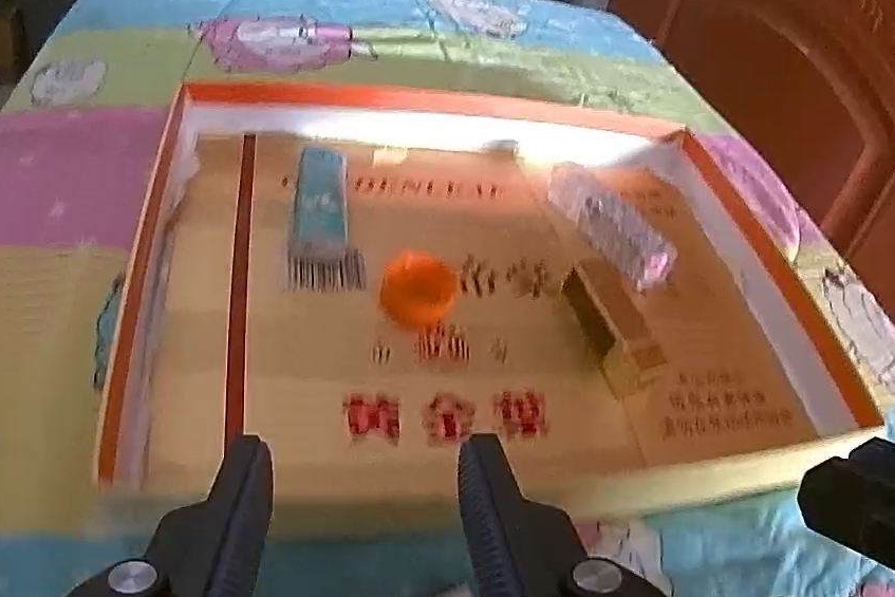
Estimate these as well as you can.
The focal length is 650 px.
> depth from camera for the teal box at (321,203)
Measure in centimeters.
The teal box at (321,203) is at a depth of 27.7 cm.
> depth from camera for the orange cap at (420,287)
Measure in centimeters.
The orange cap at (420,287) is at a depth of 24.9 cm.
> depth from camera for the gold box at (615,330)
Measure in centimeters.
The gold box at (615,330) is at a depth of 24.3 cm.
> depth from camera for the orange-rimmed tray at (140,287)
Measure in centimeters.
The orange-rimmed tray at (140,287) is at a depth of 22.1 cm.
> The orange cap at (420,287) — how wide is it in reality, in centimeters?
The physical width of the orange cap at (420,287) comes out to 2.9 cm.
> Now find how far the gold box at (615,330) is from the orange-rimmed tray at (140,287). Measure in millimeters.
The gold box at (615,330) lies at a distance from the orange-rimmed tray at (140,287) of about 180 mm.
